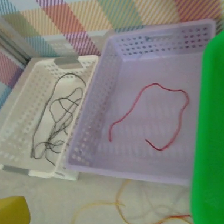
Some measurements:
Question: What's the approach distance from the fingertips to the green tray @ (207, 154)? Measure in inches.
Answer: 8.6 in

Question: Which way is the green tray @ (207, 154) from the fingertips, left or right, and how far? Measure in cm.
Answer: Right by 9.8 cm

